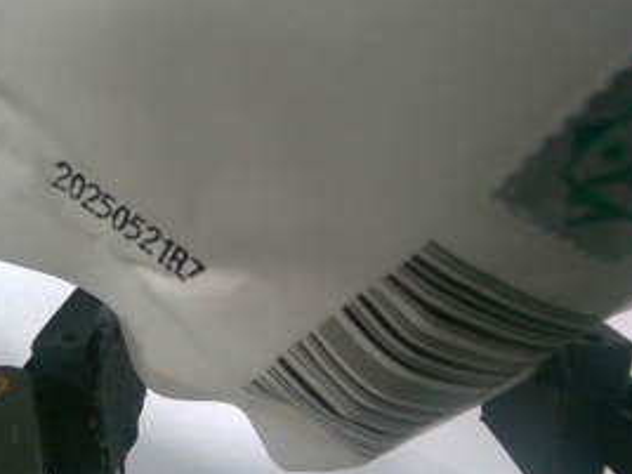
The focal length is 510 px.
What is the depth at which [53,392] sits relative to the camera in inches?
2.64

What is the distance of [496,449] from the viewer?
13.0cm

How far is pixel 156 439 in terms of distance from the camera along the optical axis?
13.6cm

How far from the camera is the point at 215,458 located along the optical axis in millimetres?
131

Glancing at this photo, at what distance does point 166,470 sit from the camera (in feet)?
0.42

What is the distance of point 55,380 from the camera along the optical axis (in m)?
0.07

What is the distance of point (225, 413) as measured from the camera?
5.52 inches

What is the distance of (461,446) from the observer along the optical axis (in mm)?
131

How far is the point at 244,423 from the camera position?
0.14 meters
